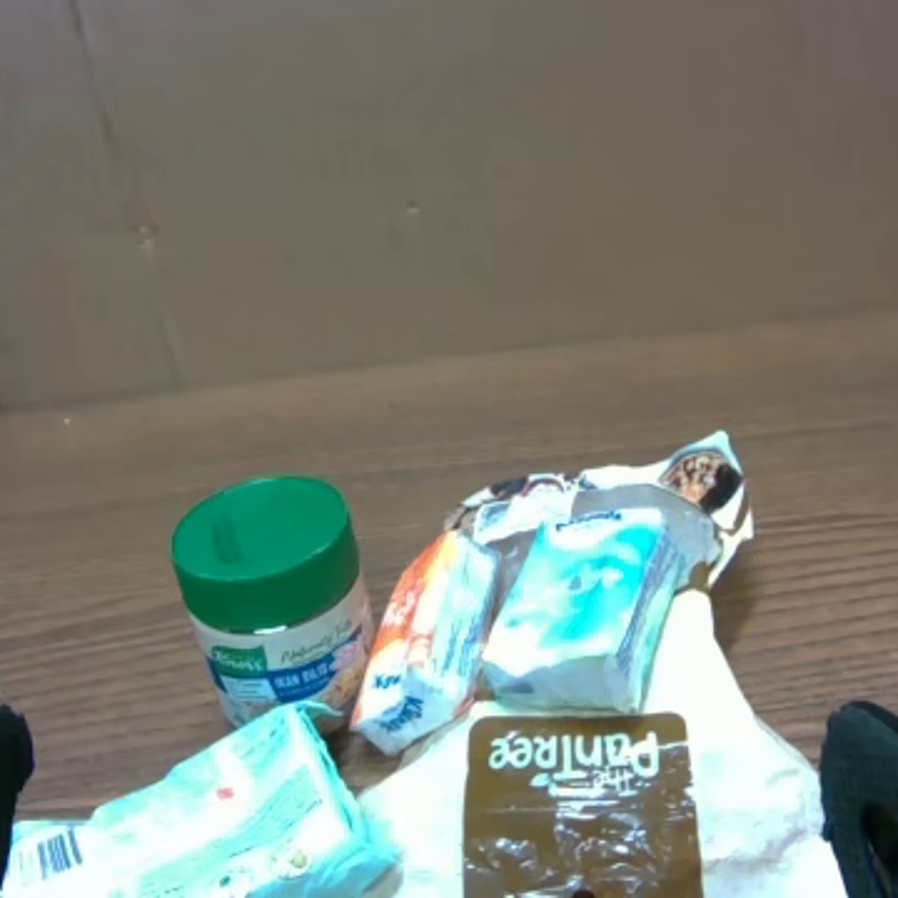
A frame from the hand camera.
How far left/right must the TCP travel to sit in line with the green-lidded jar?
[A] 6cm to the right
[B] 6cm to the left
[B]
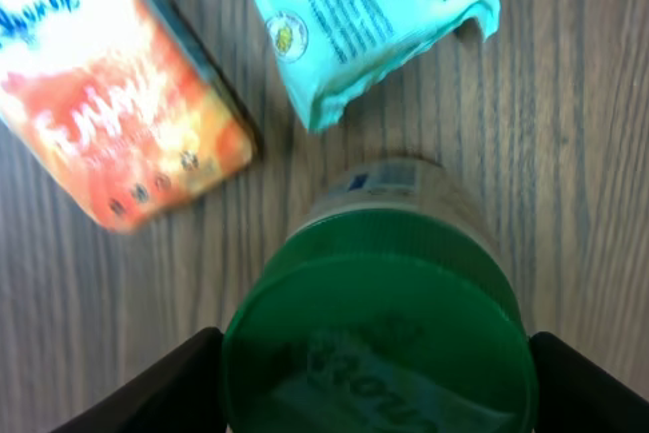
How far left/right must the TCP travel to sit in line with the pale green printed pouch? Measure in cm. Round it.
1cm to the left
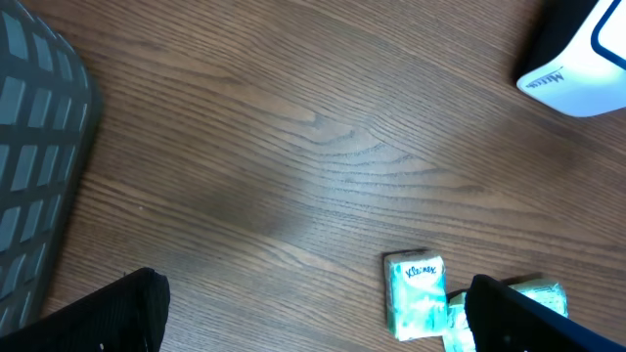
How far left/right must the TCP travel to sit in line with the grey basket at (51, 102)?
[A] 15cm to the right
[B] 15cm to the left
[B]
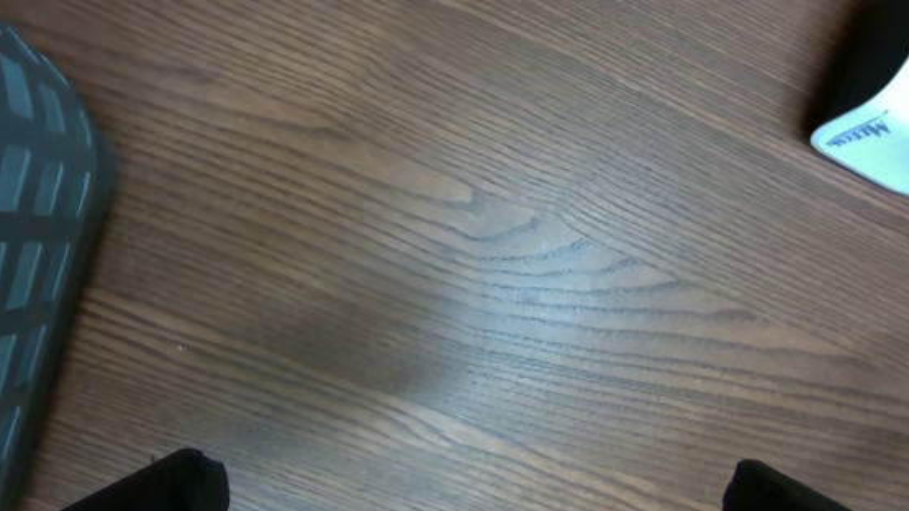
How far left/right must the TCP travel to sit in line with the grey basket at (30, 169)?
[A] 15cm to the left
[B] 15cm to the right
[A]
